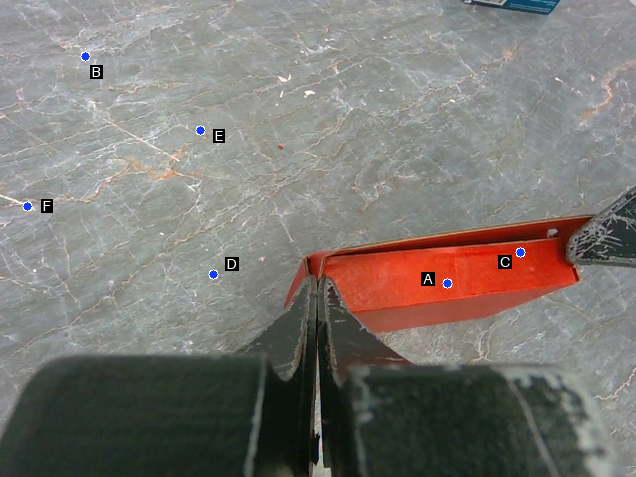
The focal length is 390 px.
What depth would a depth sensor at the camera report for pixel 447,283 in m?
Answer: 0.167 m
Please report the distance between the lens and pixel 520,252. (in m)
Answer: 0.178 m
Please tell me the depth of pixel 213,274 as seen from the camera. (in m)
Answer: 0.231 m
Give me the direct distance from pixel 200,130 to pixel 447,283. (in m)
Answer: 0.207 m
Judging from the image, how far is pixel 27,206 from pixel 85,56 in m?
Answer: 0.137 m
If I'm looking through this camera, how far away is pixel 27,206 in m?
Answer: 0.230 m
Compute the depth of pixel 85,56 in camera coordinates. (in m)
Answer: 0.295 m
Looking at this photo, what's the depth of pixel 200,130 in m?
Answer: 0.281 m
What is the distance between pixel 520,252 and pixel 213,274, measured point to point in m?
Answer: 0.166 m
